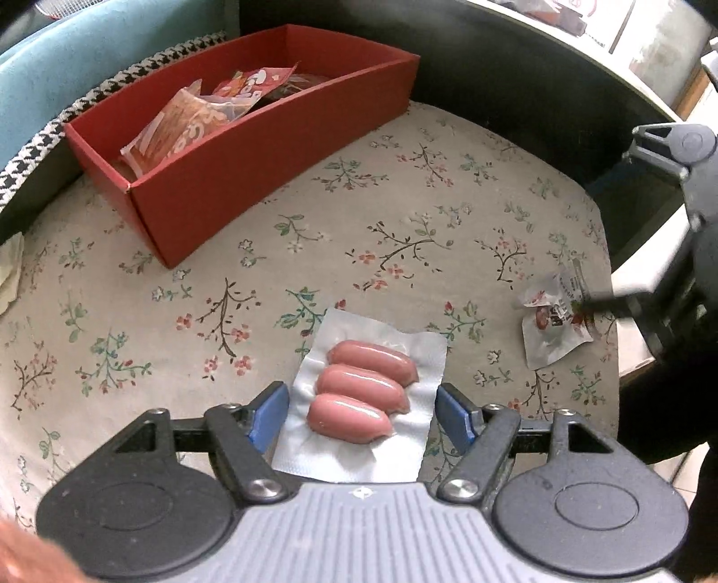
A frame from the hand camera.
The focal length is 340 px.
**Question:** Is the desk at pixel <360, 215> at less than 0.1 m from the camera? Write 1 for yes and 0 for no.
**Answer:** 0

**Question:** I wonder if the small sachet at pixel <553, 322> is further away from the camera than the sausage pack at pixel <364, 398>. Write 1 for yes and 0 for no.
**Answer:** 1

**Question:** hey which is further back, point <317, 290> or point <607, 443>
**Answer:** point <317, 290>

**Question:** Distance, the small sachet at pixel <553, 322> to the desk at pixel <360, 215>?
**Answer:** 0.156 m

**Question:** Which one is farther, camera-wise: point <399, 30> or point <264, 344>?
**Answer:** point <399, 30>

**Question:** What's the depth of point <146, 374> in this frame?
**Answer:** 0.151 m

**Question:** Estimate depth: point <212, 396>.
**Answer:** 0.154 m

